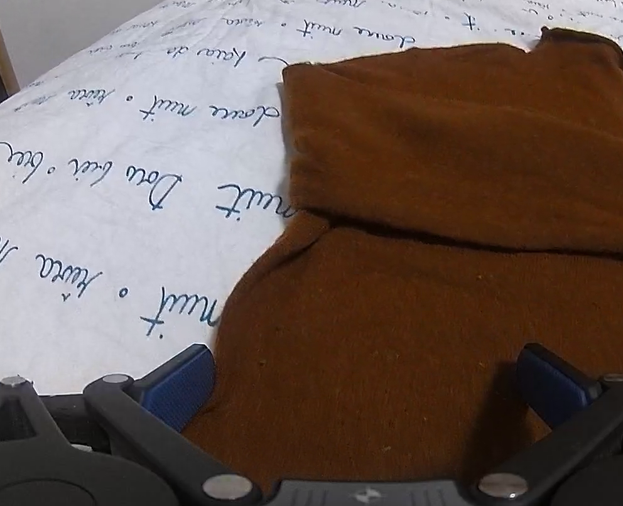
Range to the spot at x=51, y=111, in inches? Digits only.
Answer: 10.9
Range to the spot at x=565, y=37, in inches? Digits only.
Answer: 12.0
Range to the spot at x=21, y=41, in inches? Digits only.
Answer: 30.8
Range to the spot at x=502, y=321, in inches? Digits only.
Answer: 6.2
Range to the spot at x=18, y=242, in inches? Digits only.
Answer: 8.1
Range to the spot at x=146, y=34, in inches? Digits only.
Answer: 15.8
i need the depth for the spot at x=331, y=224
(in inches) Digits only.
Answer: 7.6
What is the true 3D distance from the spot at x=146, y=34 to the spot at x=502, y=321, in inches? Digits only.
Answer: 16.1
